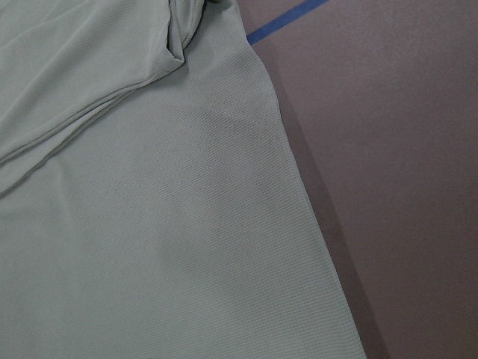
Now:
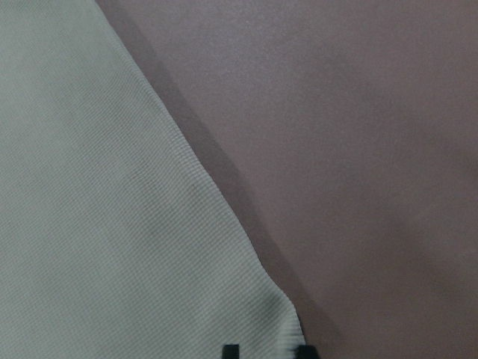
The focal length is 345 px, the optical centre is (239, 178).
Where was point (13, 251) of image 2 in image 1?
[189, 341]
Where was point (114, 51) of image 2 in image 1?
[300, 206]
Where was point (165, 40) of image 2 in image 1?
[349, 211]
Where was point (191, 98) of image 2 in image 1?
[363, 277]
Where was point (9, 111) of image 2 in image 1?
[198, 220]
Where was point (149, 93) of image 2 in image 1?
[325, 260]
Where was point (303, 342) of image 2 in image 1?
out of view
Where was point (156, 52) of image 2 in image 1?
[338, 220]
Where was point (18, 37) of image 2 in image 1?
[213, 152]
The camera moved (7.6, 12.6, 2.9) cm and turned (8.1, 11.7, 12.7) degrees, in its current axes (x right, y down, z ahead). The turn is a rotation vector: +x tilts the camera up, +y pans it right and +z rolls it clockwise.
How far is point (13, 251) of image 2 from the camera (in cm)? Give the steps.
In image 1: (189, 341)
Lens distortion: small
With the camera's turn undone = (189, 341) rotated by (-8.1, -11.7, -12.7) degrees = (155, 431)
Shift in y = 431 - 251 = 180 px
Pixels from centre = 431 - 178 = 253 px
Depth = (focal length * move down - pixels from centre * move ahead) / shift = (345 * 12.6 - 253 * 2.9) / 180 = (4347 - 733.7) / 180 = 3613.3 / 180 = 20.1 cm
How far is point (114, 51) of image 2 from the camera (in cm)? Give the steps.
In image 1: (300, 206)
Lens distortion: small
With the camera's turn undone = (300, 206) rotated by (-8.1, -11.7, -12.7) degrees = (240, 248)
Shift in y = 248 - 51 = 197 px
Pixels from centre = 248 - 178 = 70 px
Depth = (focal length * move down - pixels from centre * move ahead) / shift = (345 * 12.6 - 70 * 2.9) / 197 = (4347 - 203) / 197 = 4144 / 197 = 21.0 cm
